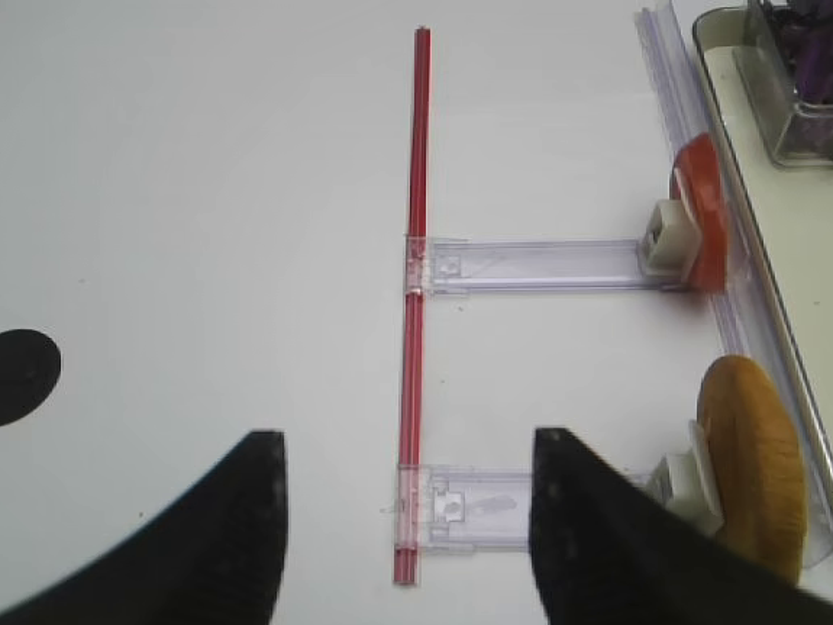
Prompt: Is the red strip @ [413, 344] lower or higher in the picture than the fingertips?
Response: higher

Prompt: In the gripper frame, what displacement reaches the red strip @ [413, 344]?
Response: right: 6 millimetres, down: 84 millimetres and forward: 247 millimetres

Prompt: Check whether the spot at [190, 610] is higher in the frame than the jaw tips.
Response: no

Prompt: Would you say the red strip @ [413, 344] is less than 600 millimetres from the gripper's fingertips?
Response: yes

